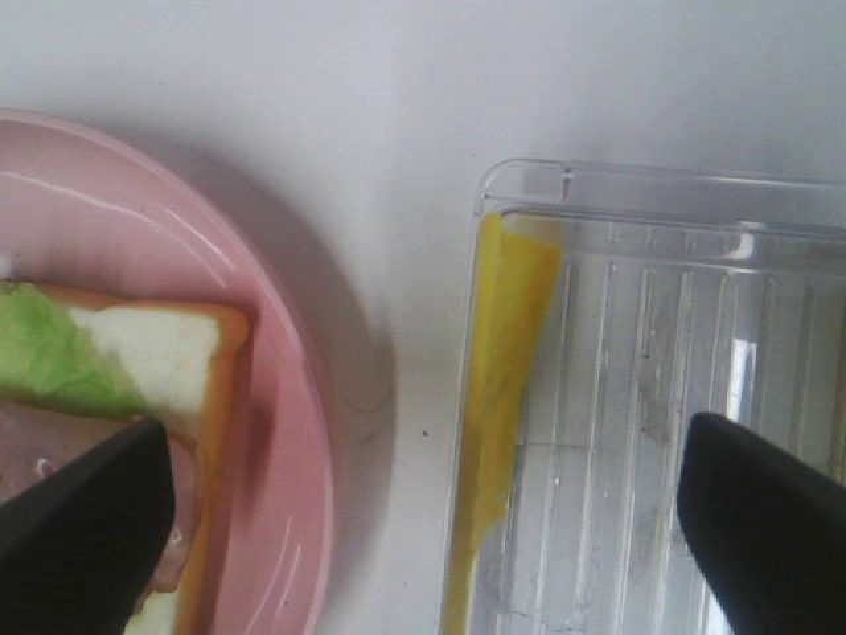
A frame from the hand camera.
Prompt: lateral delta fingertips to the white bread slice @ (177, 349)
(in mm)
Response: Left: 69 millimeters

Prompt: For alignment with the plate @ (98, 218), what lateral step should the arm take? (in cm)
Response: Left: 9.9 centimeters

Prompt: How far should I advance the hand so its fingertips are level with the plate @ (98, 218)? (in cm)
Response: About 10.4 centimeters

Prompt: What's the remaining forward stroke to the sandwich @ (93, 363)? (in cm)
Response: About 7.0 centimeters

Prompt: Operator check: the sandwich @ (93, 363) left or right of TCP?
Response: Left

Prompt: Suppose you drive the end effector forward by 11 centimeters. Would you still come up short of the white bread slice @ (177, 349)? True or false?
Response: False

